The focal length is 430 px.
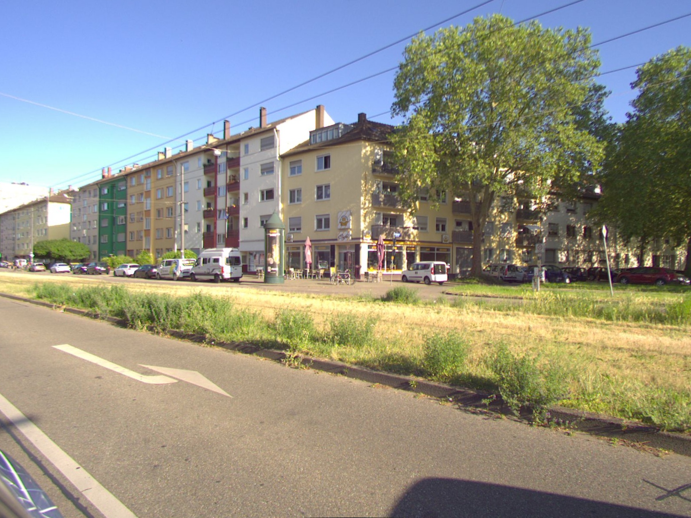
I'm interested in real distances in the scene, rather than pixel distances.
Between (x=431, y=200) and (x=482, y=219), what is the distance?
18.6 ft

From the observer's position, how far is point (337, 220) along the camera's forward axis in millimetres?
40265

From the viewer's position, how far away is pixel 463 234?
43.4 metres

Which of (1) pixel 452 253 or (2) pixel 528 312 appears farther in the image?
(1) pixel 452 253

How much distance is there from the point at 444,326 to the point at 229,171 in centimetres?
4729

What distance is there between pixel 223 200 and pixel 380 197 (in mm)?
22814

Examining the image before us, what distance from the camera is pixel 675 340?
7.14 meters

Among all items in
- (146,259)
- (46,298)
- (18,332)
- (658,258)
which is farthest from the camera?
(658,258)

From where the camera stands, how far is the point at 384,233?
38617 millimetres

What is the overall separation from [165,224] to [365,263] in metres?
36.4

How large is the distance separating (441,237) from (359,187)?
33.9ft

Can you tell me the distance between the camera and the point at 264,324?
28.8ft

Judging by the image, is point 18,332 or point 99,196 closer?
point 18,332

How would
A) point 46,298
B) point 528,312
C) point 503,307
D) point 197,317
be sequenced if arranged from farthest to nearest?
point 46,298
point 503,307
point 528,312
point 197,317

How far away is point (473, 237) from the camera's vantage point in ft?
126

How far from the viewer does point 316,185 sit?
138 feet

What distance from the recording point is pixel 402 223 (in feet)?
134

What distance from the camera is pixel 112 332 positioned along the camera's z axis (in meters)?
9.04

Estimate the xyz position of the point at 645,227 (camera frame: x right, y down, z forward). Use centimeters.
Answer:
(2660, -269, 3769)

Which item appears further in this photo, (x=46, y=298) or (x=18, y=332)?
(x=46, y=298)

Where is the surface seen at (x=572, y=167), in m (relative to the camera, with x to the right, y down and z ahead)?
(16.32, -6.42, 30.62)

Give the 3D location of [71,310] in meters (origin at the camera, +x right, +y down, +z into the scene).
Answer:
(-7.68, 1.40, 12.28)

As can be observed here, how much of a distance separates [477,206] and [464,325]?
3771 centimetres
